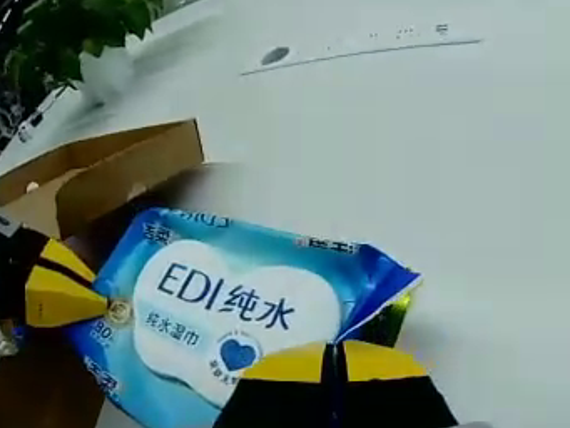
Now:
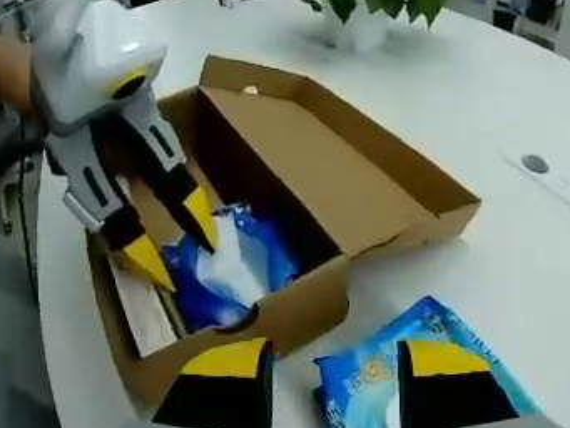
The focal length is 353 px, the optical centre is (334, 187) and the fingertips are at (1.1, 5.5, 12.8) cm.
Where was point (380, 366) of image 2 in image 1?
[122, 303]
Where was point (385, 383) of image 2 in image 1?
[130, 316]
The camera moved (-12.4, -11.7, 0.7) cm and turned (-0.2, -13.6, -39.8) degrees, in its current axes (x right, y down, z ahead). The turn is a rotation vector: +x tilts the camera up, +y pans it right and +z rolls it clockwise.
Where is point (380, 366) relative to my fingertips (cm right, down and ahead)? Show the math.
In image 1: (122, 303)
Lens distortion: too large to triangulate
Depth ≈ 20.1 cm
Right of the camera ≈ 2.9 cm
Down from the camera ≈ 11.3 cm
From the fingertips = (right, down, depth) - fingertips = (2.9, 11.3, 20.1) - (1.1, 5.5, 12.8) = (1.8, 5.8, 7.3) cm
Between the fingers? no
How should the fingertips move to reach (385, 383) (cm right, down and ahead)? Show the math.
In image 1: (130, 316)
Lens distortion: too large to triangulate
Depth ≈ 19.4 cm
Right of the camera ≈ 3.2 cm
Down from the camera ≈ 12.2 cm
From the fingertips = (right, down, depth) - fingertips = (3.2, 12.2, 19.4) - (1.1, 5.5, 12.8) = (2.1, 6.7, 6.6) cm
Between the fingers? no
